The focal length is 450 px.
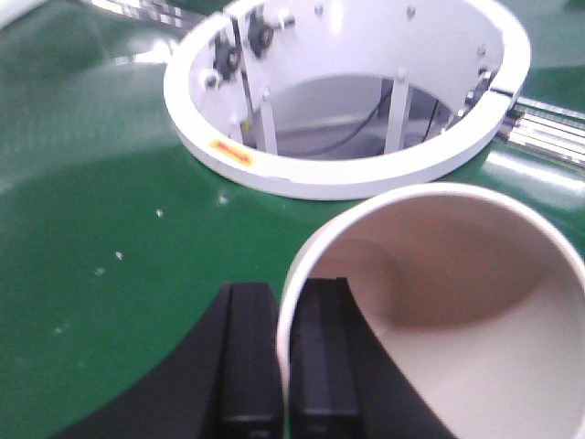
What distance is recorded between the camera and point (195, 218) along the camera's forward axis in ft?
1.979

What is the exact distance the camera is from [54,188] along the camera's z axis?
2.174 feet

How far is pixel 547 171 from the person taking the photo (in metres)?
0.610

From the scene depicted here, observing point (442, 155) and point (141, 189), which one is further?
point (141, 189)

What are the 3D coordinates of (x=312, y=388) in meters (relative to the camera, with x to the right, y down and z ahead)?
(0.005, 0.034, 0.082)

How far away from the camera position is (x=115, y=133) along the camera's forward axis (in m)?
0.738

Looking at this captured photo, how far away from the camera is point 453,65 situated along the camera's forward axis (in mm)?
904

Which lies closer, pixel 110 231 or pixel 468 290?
pixel 468 290

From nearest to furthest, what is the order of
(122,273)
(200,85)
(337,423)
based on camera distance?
1. (337,423)
2. (122,273)
3. (200,85)

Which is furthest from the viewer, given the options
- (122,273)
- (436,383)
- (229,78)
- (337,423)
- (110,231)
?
(229,78)

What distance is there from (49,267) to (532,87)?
2.486ft

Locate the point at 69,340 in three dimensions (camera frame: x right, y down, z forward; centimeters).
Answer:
(-23.6, 15.5, 49.9)

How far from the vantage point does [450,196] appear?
0.385 feet

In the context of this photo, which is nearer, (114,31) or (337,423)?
(337,423)

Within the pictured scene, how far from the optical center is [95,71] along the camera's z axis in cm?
86.5

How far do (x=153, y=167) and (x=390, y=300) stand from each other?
551mm

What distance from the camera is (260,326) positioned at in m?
0.100

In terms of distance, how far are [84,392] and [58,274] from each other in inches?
6.36

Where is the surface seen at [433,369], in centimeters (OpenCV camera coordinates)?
(5.1, 5.8, 15.6)

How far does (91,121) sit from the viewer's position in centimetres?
76.4

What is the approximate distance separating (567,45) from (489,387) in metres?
0.864

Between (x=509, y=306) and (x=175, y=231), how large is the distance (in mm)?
500

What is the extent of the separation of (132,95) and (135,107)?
3.8cm
